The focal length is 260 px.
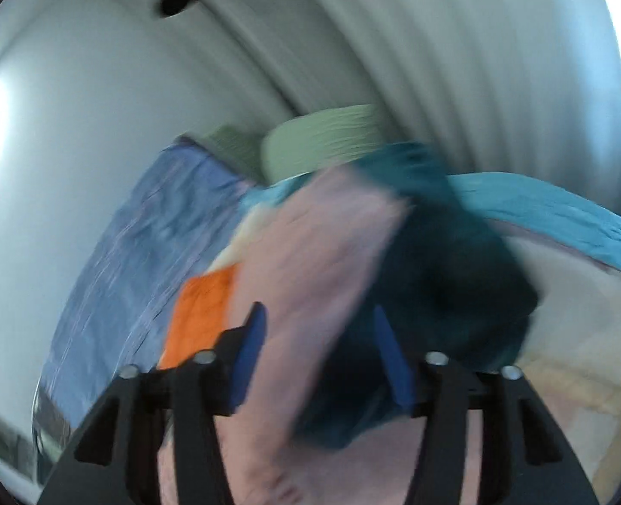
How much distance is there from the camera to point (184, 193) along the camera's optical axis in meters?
0.950

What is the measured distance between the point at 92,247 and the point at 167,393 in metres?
1.222

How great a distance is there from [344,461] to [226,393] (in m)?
0.189

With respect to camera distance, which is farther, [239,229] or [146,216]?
[146,216]

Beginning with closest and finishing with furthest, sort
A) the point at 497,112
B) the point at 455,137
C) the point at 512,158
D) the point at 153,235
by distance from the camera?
the point at 497,112
the point at 512,158
the point at 455,137
the point at 153,235

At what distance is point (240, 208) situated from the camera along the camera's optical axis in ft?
3.106

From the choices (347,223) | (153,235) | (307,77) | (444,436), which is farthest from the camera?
(153,235)

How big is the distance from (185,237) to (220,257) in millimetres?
449

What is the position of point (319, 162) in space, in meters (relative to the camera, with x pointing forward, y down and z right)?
(0.710, -0.252, 0.026)

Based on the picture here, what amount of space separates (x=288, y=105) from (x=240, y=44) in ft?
1.137

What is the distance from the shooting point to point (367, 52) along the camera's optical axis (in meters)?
0.582

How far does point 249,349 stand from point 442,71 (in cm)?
76.3

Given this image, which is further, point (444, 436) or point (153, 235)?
point (153, 235)

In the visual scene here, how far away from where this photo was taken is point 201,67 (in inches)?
39.68

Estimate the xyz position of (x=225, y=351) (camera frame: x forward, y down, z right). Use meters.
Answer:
(0.085, 0.035, -0.030)

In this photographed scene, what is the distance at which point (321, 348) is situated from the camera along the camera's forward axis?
5.59 inches

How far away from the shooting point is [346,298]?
14.4 cm

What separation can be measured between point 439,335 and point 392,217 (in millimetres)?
76

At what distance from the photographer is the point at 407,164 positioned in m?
0.194

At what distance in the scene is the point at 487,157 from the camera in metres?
0.630

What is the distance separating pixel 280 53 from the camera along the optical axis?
2.344 feet

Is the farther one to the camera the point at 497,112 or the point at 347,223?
the point at 497,112

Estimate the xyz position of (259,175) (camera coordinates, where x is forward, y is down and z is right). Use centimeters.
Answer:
(102.3, -30.9, -21.0)
